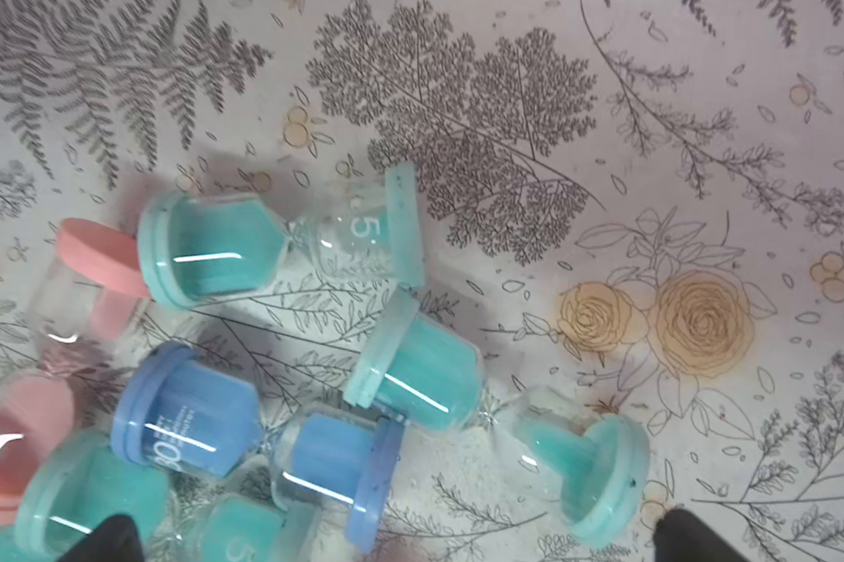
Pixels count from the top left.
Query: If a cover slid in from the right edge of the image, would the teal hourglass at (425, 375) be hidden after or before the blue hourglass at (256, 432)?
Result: before
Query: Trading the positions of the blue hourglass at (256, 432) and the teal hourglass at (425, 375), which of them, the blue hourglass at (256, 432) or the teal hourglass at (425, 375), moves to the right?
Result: the blue hourglass
